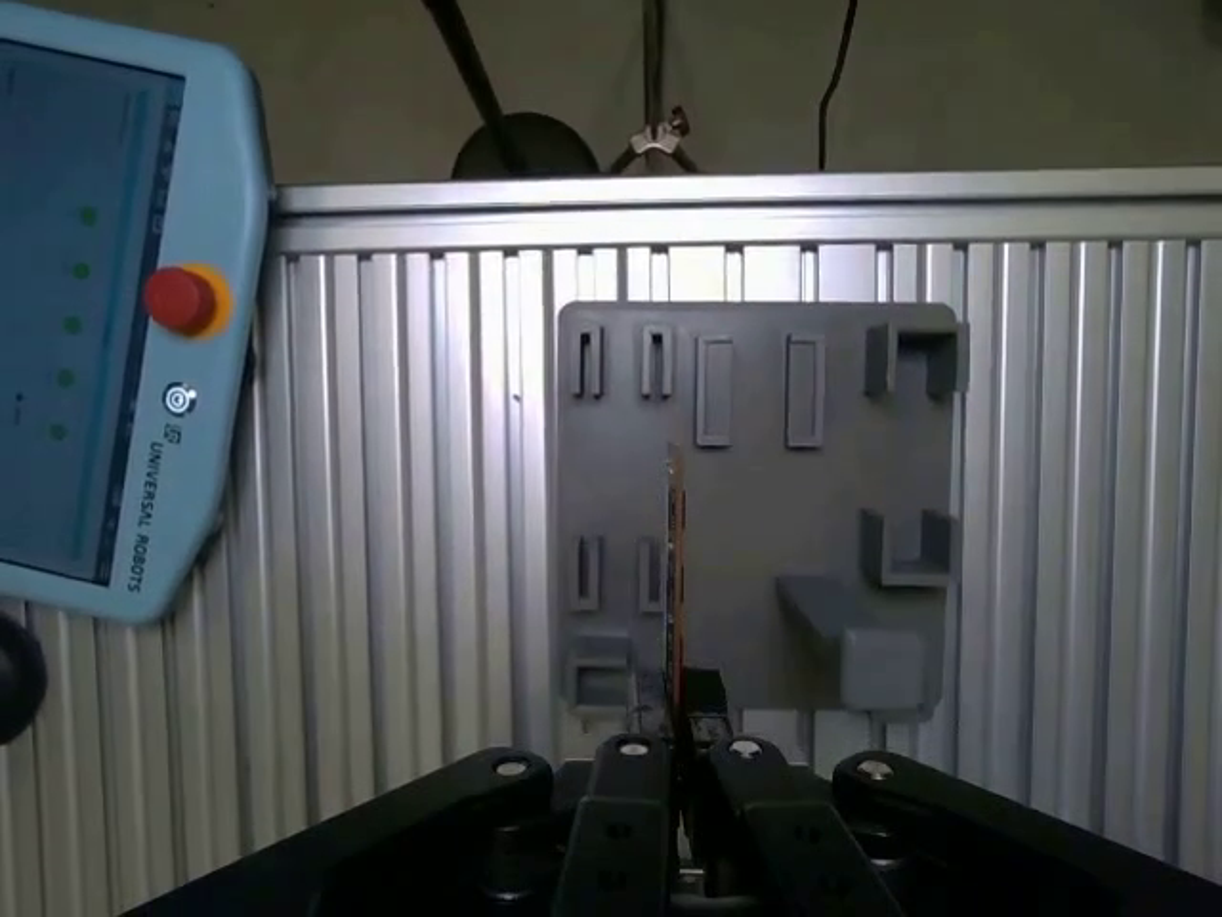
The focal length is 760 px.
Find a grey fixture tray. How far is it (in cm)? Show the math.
Location: (808, 415)
Edges: (762, 304), (762, 707)
Size in the image = 707 − 304 = 403 px
Physical size ≈ 21.5 cm
Distance = focal length × physical size ÷ size in the image = 760 × 21.5 ÷ 403 = 40.5 cm
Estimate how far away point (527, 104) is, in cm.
124.0
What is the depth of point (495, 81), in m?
1.241
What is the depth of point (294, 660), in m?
0.420
